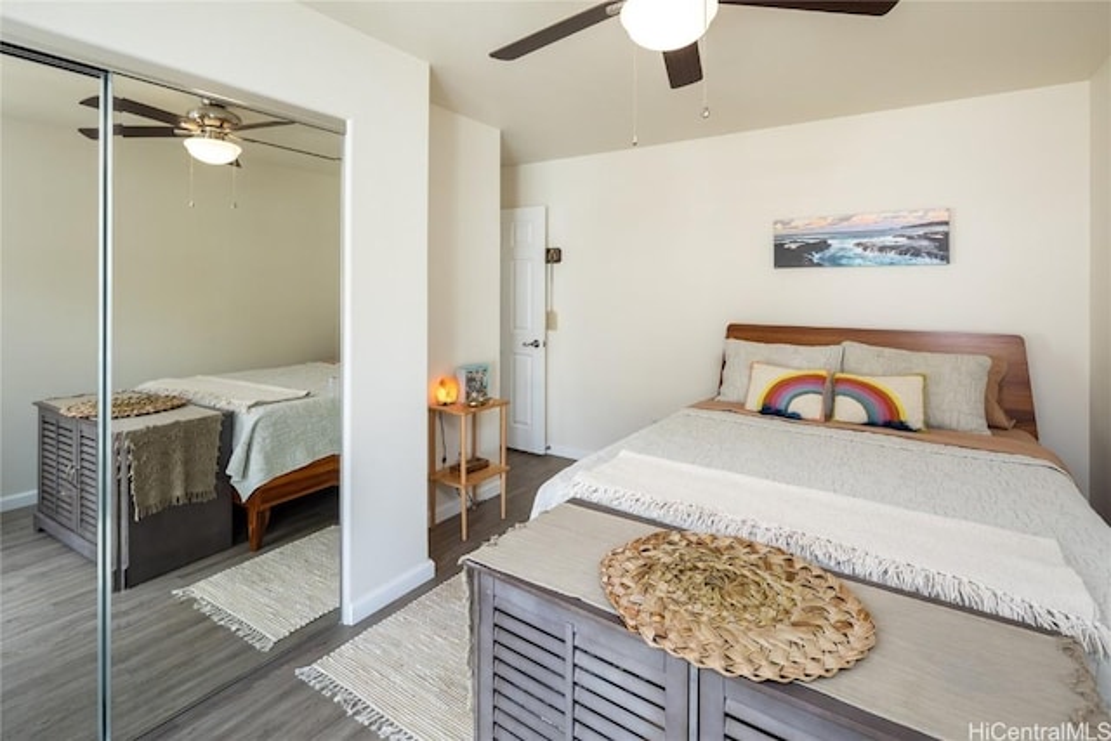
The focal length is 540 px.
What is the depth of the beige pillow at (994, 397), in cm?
270.3
